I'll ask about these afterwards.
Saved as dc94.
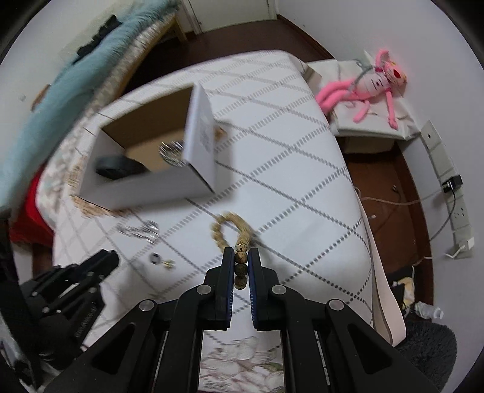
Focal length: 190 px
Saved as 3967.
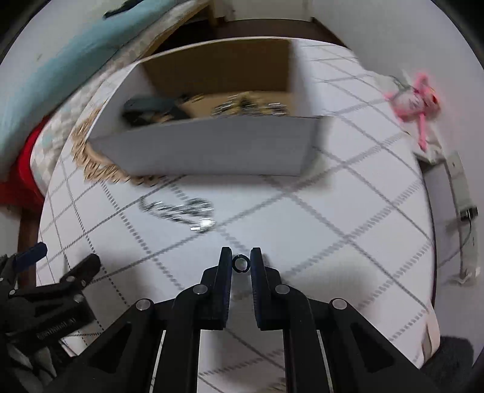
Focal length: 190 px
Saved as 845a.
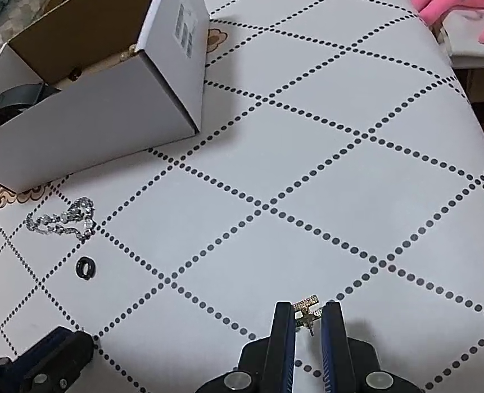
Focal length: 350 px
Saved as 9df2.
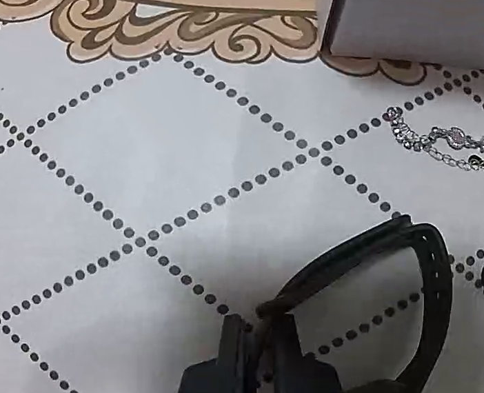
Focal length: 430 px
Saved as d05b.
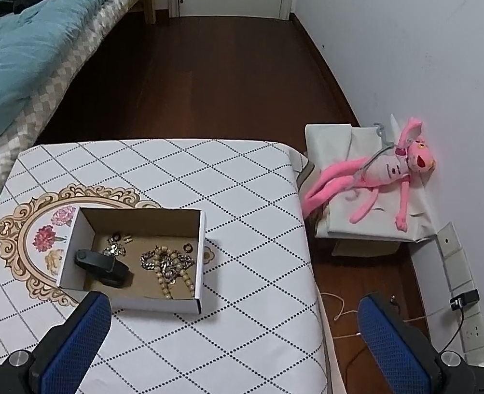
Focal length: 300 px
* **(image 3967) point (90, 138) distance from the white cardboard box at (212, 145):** 108 millimetres
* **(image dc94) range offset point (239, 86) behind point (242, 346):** 112 millimetres
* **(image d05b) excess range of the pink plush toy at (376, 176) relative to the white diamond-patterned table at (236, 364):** 483 millimetres
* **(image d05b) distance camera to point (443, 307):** 653 millimetres
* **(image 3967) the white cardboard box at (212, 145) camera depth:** 120 millimetres
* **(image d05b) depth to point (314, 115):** 1351 millimetres
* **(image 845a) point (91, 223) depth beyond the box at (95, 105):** 34 millimetres
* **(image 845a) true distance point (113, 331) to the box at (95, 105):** 120 millimetres
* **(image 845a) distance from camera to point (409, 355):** 122 millimetres
